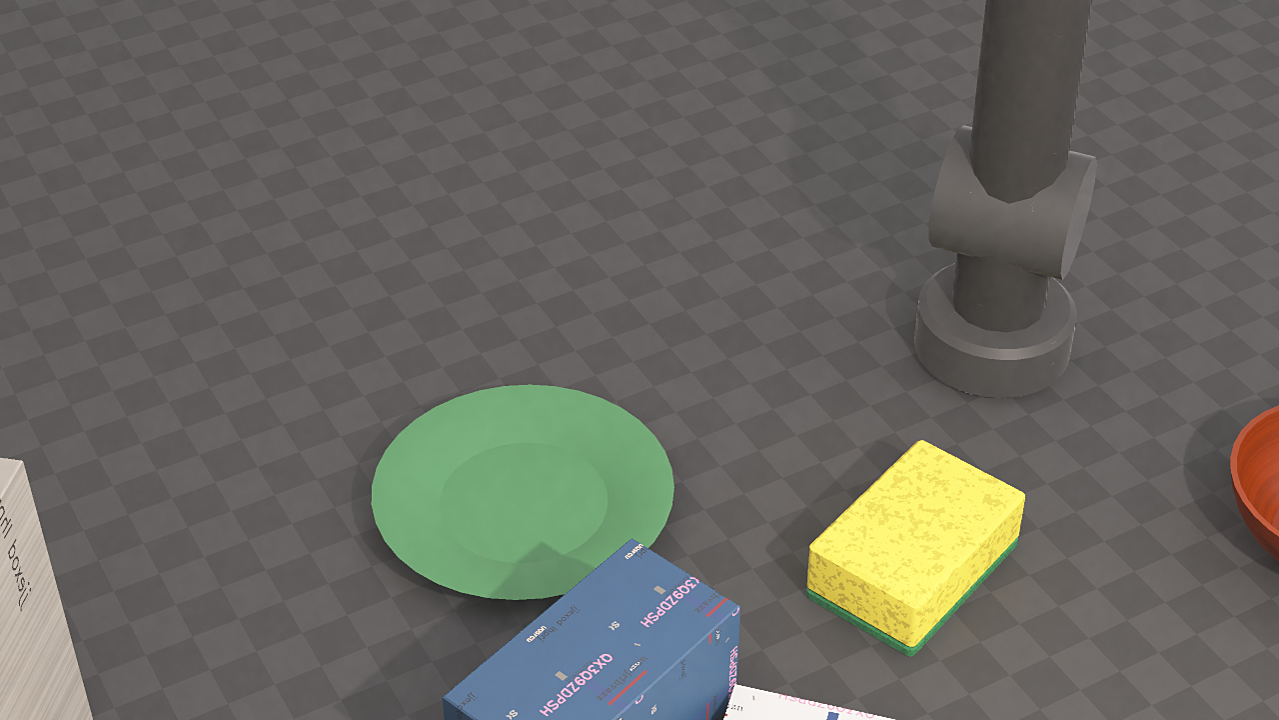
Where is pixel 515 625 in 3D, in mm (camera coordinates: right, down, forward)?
(-60, 127, 1014)

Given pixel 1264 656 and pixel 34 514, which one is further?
pixel 1264 656

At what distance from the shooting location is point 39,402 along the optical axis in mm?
1132

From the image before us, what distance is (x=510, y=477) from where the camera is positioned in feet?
3.554

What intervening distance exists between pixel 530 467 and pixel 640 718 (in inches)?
8.43

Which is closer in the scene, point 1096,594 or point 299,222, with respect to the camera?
point 1096,594

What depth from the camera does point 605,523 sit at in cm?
105.7

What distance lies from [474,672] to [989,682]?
0.248 metres

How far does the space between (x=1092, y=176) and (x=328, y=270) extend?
0.433 m

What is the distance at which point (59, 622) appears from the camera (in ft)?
3.007

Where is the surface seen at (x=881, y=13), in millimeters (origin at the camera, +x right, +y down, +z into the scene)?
(162, -232, 1418)

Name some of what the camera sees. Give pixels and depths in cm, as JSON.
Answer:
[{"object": "plate", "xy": [520, 490], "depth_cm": 107.6}]

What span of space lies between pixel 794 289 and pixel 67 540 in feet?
1.383

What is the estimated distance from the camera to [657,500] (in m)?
1.058

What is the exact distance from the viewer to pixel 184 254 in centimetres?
122.6

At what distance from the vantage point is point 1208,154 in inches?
51.12

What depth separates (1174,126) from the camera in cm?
132.0

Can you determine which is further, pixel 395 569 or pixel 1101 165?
pixel 1101 165
